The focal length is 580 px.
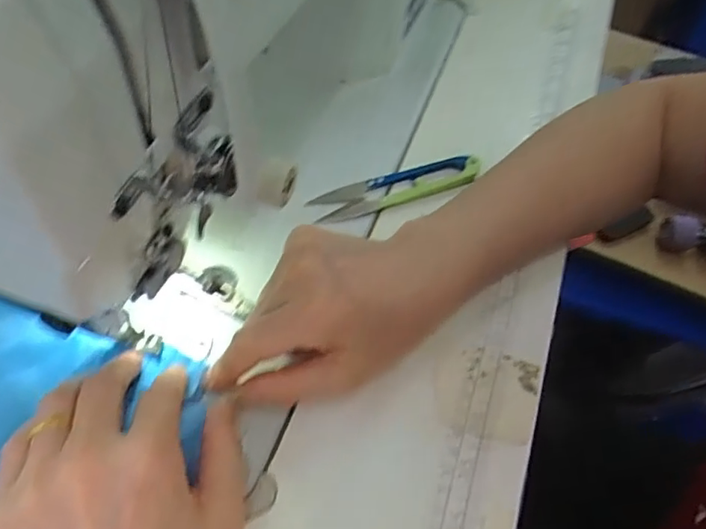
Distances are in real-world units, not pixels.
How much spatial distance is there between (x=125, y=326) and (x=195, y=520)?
0.391 ft

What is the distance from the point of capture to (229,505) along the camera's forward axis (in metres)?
0.234

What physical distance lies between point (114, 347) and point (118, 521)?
0.359 ft

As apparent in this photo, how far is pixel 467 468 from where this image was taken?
0.931 ft

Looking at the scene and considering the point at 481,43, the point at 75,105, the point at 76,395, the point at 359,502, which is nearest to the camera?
the point at 75,105

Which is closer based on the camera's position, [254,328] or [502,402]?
[254,328]

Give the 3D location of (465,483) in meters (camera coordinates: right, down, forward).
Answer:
(0.054, 0.106, 0.280)

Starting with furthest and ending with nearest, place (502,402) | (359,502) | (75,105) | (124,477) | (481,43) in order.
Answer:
(481,43), (502,402), (359,502), (124,477), (75,105)

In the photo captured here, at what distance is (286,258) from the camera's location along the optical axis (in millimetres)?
278

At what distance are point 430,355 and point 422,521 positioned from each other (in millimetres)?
86

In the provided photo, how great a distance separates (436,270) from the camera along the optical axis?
293 millimetres

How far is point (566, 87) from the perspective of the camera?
469mm

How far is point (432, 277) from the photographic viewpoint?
0.292 meters

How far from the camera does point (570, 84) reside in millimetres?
471

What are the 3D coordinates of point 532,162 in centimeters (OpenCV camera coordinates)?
(10.8, -6.1, 35.0)

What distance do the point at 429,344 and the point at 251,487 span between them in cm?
11.9

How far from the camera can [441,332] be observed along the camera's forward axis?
12.82 inches

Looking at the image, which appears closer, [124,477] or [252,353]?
[124,477]

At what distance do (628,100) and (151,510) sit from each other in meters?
0.358

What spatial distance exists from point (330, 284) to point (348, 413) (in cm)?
7.2

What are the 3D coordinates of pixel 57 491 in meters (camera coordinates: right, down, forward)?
(-0.106, 0.082, 0.209)

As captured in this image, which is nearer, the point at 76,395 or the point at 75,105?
the point at 75,105

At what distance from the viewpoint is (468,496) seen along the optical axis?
27.7cm
